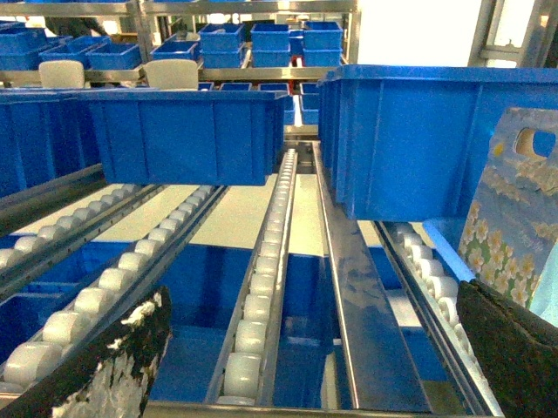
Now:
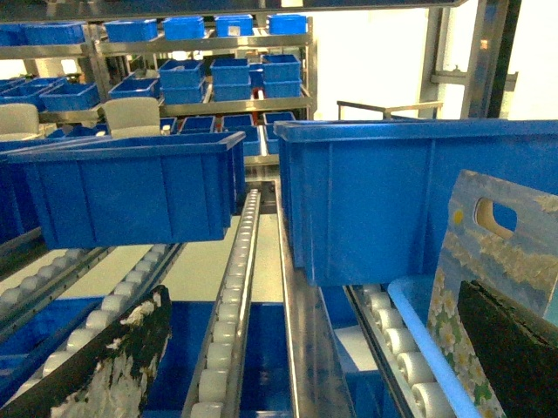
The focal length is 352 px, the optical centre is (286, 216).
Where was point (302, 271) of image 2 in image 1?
[341, 208]
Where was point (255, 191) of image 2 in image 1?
[292, 150]
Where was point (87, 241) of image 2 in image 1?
[141, 178]
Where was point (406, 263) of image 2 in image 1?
[442, 204]
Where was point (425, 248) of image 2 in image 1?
[461, 191]
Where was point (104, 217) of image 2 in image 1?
[157, 156]
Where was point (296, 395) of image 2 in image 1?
[338, 289]
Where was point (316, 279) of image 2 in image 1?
[355, 214]
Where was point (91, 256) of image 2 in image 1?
[143, 193]
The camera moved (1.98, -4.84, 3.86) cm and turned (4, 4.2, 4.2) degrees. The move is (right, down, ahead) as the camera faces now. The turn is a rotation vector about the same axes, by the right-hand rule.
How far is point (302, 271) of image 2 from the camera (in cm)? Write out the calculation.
In image 1: (341, 208)
Lens distortion: small
With the camera's turn undone = (341, 208) rotated by (-4, -4.2, -4.2) degrees = (315, 230)
Parallax in y = 230 - 271 = -41 px
Pixels from centre = 230 - 216 = 14 px
Depth = (focal length · move down - pixels from centre · move ahead) / parallax = (352 · (-4.84) - 14 · 3.86) / (-41) = (-1703.68 - 54.04) / (-41) = -1757.72 / (-41) = 42.9 cm
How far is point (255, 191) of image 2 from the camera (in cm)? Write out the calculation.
In image 1: (292, 150)
Lens distortion: small
With the camera's turn undone = (292, 150) rotated by (-4, -4.2, -4.2) degrees = (262, 176)
Parallax in y = 176 - 191 = -15 px
Pixels from centre = 176 - 216 = -40 px
Depth = (focal length · move down - pixels from centre · move ahead) / parallax = (352 · (-4.84) - (-40) · 3.86) / (-15) = (-1703.68 - (-154.4)) / (-15) = -1549.28 / (-15) = 103.3 cm
